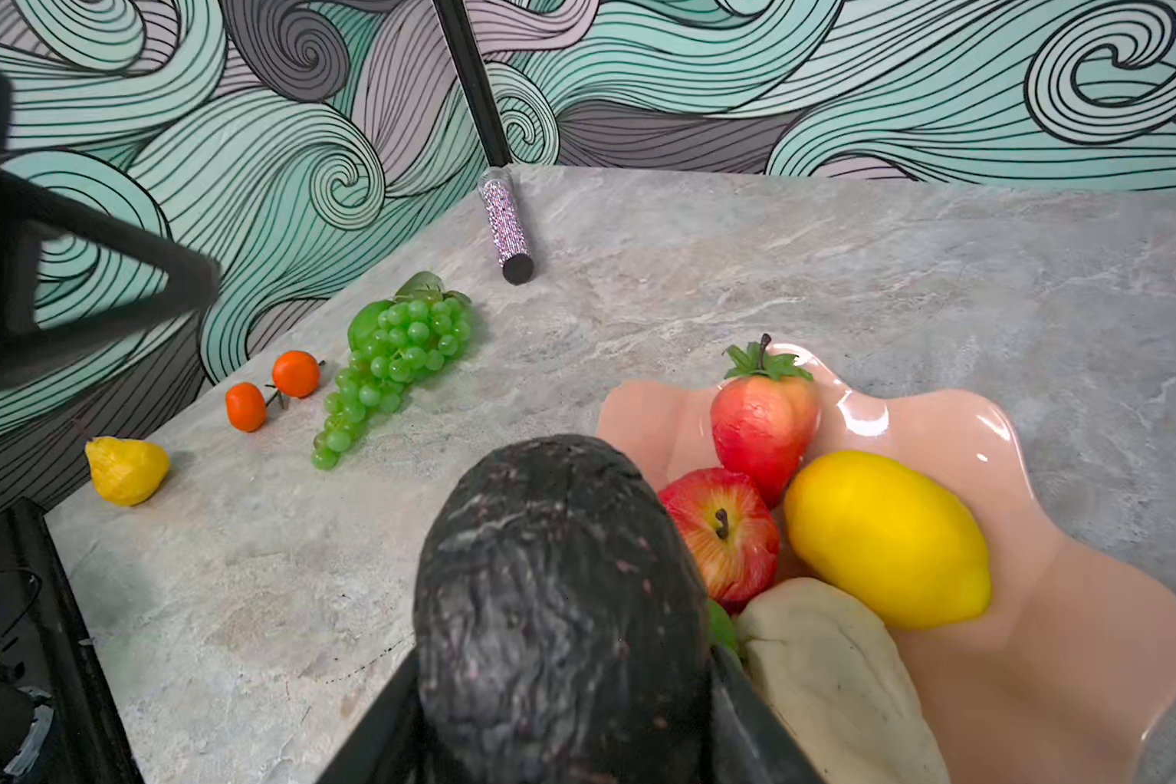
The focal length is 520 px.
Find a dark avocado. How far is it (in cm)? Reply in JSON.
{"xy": [561, 597], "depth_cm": 7.5}
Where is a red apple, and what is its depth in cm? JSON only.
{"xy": [720, 513], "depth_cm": 23.5}
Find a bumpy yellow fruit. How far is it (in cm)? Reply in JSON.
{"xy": [883, 529], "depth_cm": 21.5}
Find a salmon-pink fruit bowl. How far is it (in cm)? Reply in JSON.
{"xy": [1046, 683], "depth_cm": 19.3}
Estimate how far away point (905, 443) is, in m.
0.262
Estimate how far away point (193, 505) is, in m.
0.457
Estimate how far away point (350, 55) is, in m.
0.674
